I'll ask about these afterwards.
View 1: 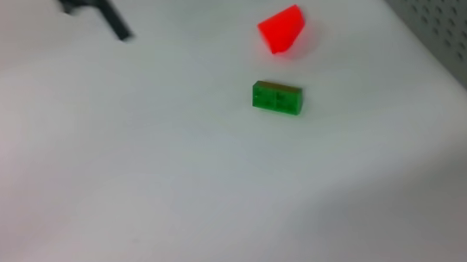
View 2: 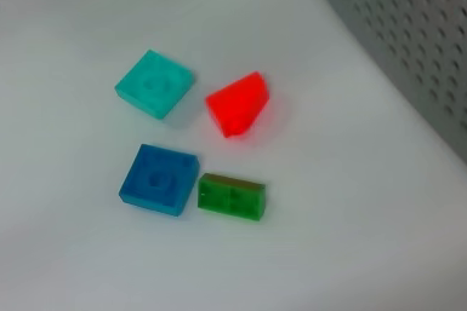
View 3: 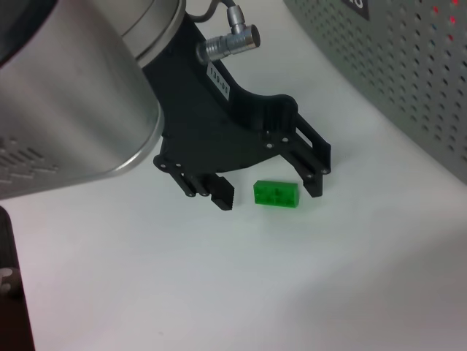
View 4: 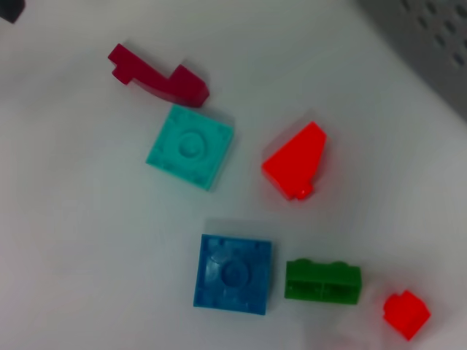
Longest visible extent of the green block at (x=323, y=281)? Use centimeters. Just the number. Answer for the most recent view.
3.1
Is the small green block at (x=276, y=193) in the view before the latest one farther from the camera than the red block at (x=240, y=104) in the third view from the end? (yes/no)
no
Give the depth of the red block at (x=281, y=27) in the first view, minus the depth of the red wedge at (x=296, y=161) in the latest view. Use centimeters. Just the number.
16.5
